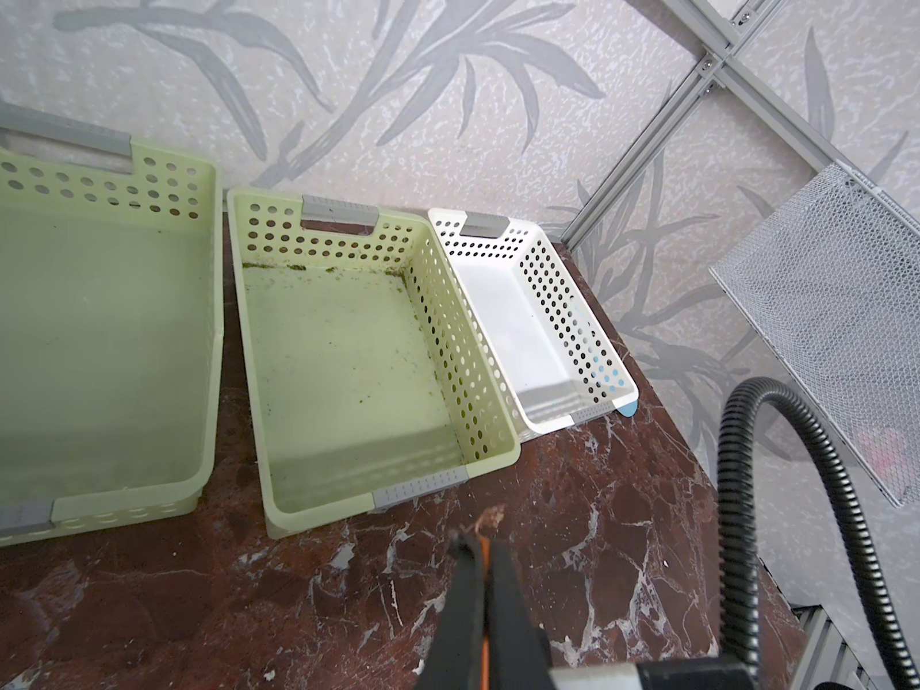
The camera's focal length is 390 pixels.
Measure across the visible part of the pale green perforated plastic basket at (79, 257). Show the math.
Actual size ≈ 29.0 cm
Edge pixels: (79, 123), (79, 531)
Size in the image = 531 - 123 = 408 px
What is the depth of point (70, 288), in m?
0.316
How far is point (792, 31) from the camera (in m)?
0.556
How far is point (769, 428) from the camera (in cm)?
62.2
